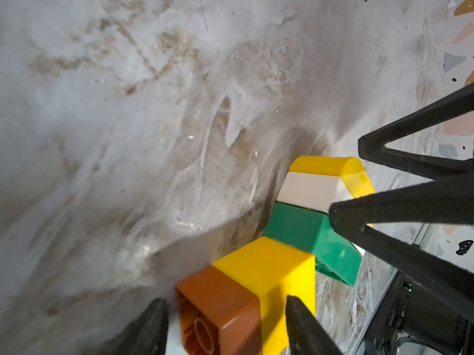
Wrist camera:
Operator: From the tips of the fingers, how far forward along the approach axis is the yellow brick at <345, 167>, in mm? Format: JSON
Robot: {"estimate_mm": 55}
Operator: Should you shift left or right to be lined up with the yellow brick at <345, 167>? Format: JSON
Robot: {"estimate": "right"}
